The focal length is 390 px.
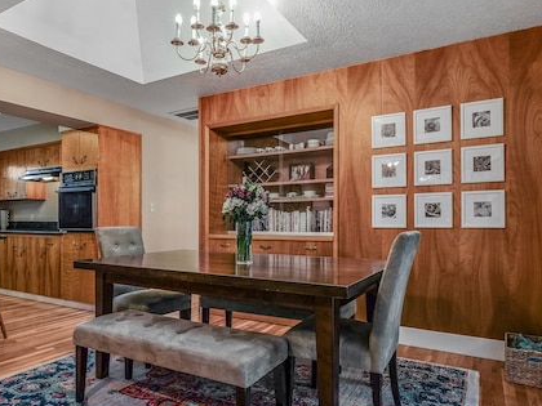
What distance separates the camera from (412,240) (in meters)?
1.86

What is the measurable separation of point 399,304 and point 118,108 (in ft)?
13.9

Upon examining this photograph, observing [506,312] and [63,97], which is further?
[63,97]

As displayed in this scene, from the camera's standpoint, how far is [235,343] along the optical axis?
1.81 m

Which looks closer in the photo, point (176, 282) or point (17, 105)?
point (176, 282)

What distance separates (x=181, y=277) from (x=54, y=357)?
5.43ft

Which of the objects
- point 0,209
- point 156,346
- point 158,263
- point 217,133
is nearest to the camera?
point 156,346

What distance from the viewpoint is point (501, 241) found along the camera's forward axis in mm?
3052

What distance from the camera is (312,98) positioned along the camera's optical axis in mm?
3894

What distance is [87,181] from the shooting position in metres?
4.64

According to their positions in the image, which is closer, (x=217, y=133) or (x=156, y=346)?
(x=156, y=346)

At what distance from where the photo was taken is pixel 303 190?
4379 mm

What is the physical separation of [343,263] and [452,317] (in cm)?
132

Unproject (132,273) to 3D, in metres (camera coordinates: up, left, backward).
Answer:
(-0.43, 0.83, -2.27)

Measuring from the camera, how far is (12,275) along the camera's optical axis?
5.24 metres

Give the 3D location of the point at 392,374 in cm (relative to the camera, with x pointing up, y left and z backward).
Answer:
(-97, -68, -217)

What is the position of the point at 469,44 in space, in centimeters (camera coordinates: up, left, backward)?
(126, -157, -322)

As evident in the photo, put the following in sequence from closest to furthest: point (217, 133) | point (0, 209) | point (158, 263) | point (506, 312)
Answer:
point (158, 263)
point (506, 312)
point (217, 133)
point (0, 209)

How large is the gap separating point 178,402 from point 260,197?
4.25ft

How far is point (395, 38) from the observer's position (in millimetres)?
3158

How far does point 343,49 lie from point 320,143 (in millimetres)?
1072

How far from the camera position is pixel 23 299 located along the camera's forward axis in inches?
198

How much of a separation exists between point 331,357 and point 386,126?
7.79 feet
